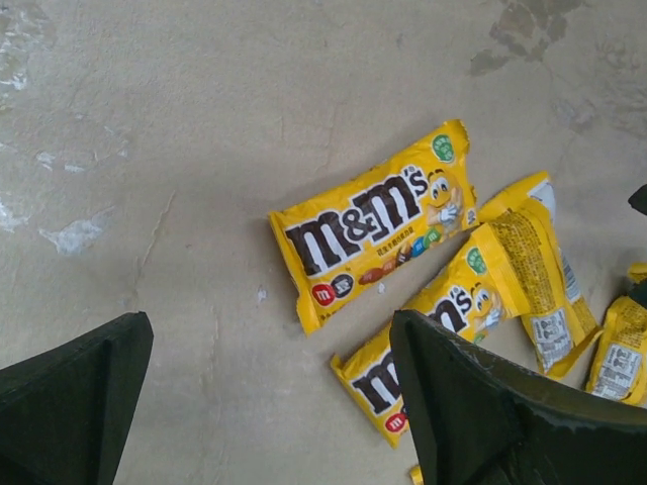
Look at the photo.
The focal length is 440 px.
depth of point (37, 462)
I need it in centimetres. 7.8
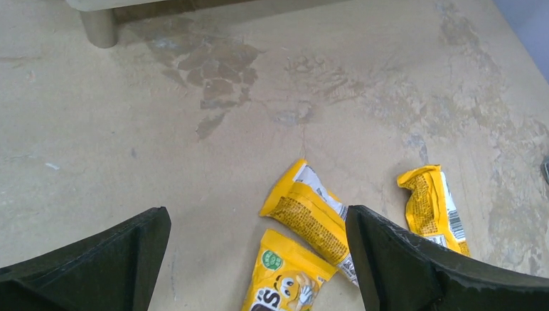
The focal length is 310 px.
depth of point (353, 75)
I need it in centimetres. 34.8
